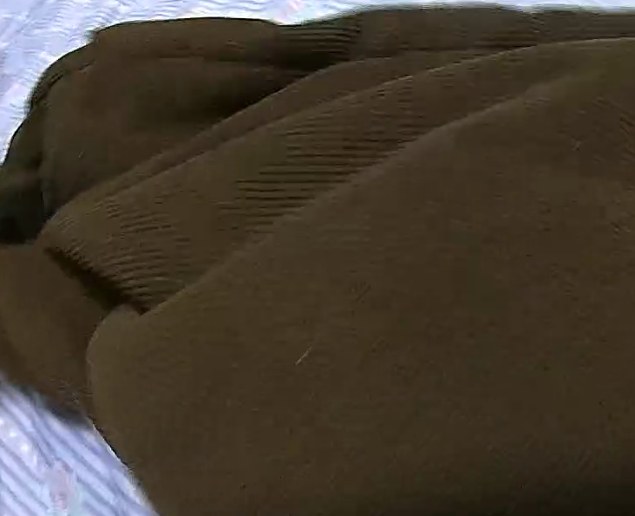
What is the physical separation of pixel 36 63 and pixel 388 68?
0.510 m

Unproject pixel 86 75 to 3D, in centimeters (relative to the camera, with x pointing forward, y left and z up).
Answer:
(20.1, 9.5, 8.0)

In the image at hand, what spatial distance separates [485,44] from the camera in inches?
6.34

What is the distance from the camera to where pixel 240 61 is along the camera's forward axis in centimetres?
18.0

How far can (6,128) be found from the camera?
0.460 meters

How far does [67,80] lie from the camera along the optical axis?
0.205 meters

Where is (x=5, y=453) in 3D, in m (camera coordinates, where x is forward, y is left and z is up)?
(0.217, 0.154, -0.086)

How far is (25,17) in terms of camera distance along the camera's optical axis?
690 millimetres

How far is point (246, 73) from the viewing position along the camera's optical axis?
0.587 ft

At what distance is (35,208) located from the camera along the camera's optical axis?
197mm

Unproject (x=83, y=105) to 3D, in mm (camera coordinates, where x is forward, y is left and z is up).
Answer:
(197, 93, 65)

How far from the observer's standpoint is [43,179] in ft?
0.654

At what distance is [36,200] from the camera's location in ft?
0.648
